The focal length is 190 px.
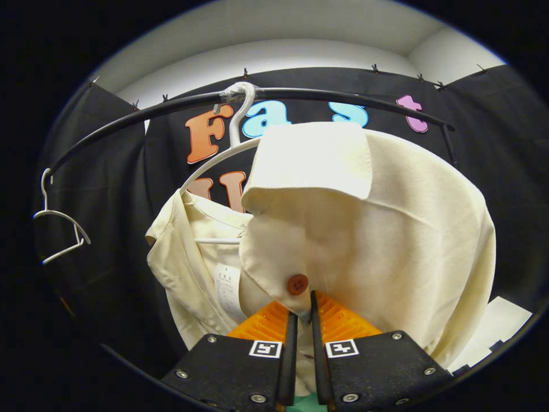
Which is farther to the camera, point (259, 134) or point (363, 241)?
point (259, 134)

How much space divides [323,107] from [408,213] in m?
0.924

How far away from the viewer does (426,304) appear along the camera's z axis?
0.070 metres

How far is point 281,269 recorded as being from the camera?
0.098 m

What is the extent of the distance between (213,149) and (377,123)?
2.833 feet

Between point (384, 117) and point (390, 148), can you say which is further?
point (384, 117)

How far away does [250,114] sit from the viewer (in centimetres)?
85.1

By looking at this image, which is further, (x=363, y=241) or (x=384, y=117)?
(x=384, y=117)

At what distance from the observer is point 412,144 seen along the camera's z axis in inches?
3.37

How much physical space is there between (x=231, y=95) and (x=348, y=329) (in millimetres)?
251

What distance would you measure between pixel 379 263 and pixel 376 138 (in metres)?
0.093

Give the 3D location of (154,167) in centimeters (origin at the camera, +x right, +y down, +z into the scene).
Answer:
(-76.2, -26.8, 93.6)

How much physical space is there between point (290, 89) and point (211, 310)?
1.150 feet

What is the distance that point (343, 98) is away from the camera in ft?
0.635

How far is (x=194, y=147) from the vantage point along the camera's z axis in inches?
34.96

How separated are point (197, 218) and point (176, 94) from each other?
131.1 cm

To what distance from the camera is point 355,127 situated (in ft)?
0.318

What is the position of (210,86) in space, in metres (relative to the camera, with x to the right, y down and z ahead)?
(-0.463, -0.887, 0.901)

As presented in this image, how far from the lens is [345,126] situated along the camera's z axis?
10.0 centimetres

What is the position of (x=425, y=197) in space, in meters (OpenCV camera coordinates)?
(0.089, -0.007, 0.081)

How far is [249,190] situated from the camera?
0.295 feet

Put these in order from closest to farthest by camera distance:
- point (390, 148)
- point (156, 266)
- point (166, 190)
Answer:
point (390, 148), point (156, 266), point (166, 190)

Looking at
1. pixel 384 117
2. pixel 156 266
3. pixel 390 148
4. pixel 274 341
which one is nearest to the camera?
pixel 274 341
